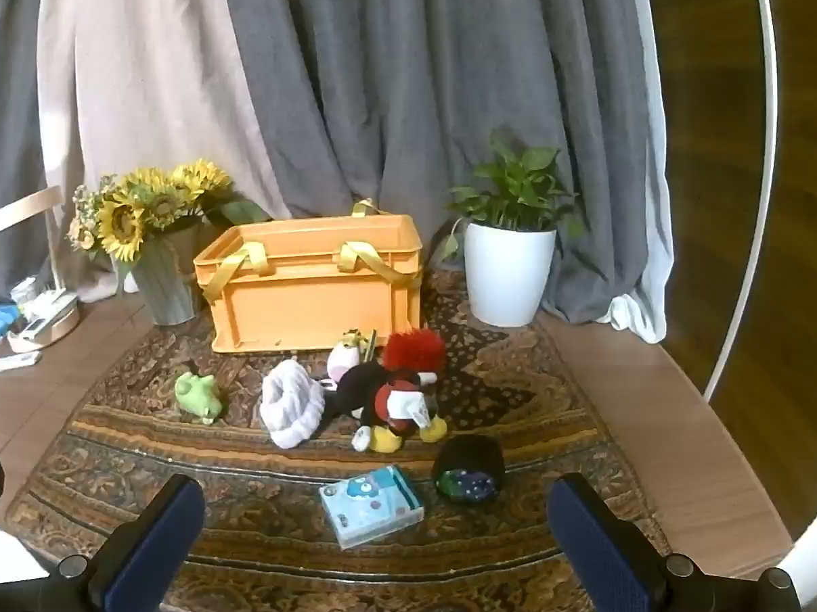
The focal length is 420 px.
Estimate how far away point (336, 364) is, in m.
0.492
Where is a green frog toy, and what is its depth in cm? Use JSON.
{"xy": [199, 396], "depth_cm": 42.8}
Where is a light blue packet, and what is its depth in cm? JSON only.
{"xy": [373, 504], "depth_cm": 31.5}
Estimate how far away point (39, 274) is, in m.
0.795
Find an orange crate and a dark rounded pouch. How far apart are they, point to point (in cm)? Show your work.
Orange crate: at (316, 288), depth ≈ 52.4 cm
Dark rounded pouch: at (468, 469), depth ≈ 31.3 cm
Offset across the image ≈ 22.9 cm
Depth offset = 52.4 − 31.3 = 21.1 cm
Distance = √(offset across the image² + depth offset²) = √(22.9² + 21.1²) = 31.1 cm
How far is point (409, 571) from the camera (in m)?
0.289
